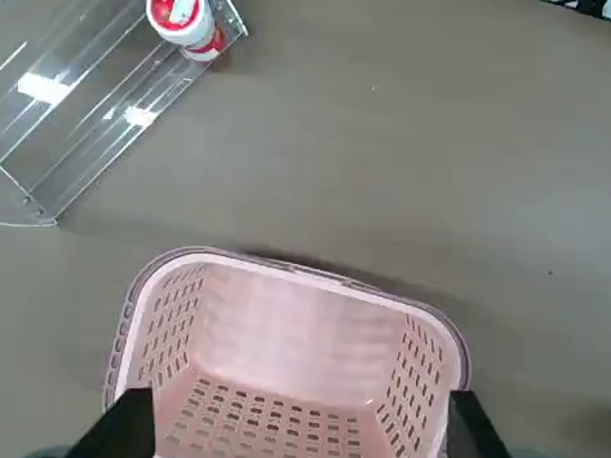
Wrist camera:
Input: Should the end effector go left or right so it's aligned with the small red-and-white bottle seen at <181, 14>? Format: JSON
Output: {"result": "left"}
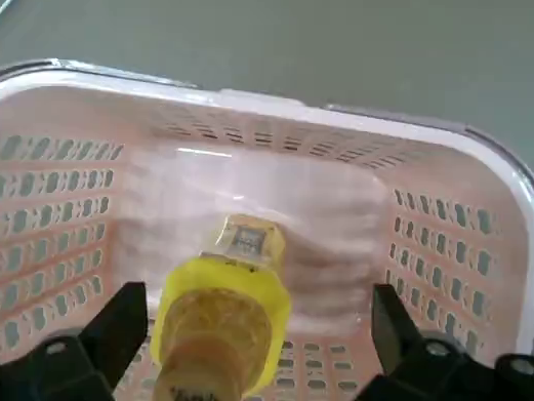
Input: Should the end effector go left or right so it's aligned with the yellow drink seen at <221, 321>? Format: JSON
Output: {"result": "left"}
